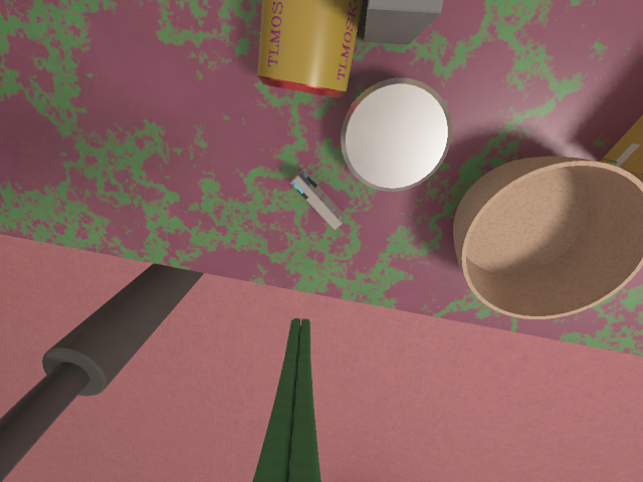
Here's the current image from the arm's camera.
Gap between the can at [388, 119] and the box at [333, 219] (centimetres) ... 4
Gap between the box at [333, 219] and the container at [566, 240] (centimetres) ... 10
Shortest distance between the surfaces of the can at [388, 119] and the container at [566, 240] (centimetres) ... 4
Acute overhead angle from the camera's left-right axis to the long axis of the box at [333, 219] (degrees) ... 48
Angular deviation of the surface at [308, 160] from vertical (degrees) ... 90
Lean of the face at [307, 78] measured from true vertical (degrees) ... 75
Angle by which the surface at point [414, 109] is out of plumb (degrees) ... 90
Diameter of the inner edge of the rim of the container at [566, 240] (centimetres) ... 13
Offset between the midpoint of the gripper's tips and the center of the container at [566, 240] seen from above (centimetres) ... 18
